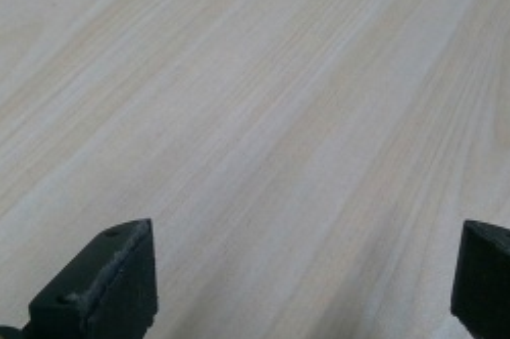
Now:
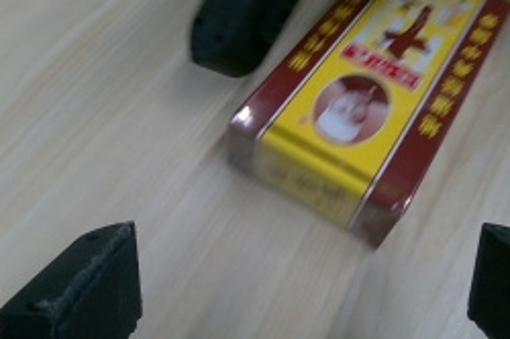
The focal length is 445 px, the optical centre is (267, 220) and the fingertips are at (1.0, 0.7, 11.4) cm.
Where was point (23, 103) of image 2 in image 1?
[72, 47]
